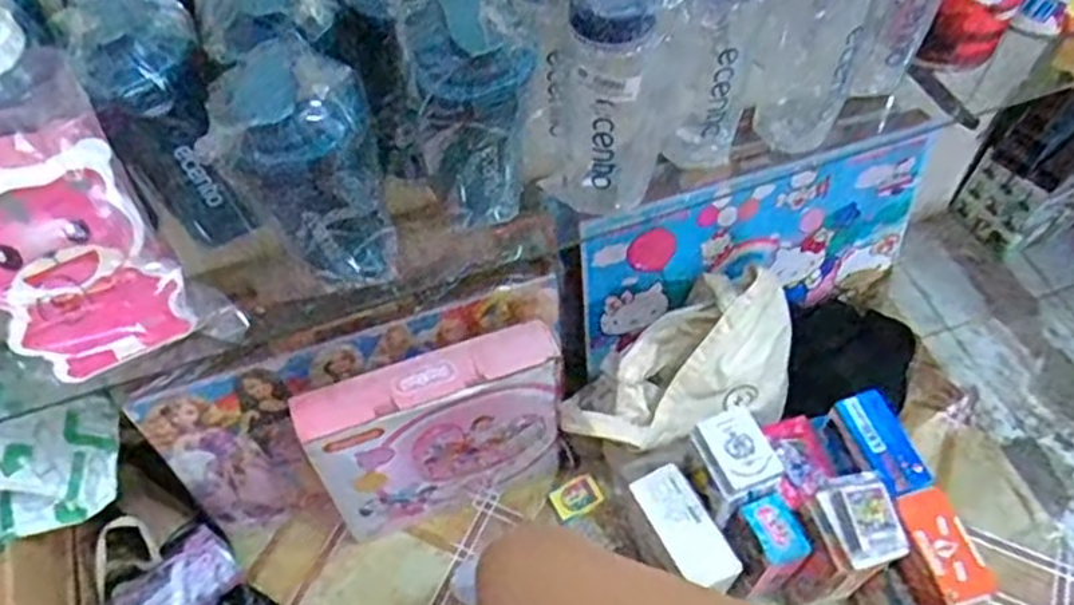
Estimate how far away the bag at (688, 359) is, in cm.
100.0
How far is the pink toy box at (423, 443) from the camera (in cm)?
99.5
